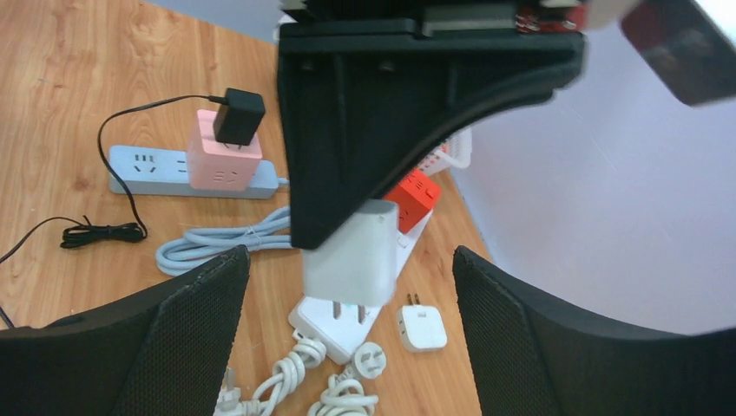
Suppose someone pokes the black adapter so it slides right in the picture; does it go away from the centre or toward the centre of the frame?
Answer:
toward the centre
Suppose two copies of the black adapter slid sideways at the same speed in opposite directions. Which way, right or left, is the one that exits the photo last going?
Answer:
right
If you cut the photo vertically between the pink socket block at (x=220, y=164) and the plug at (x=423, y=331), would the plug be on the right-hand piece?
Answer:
yes
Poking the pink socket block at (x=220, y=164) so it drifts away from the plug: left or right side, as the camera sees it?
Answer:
right
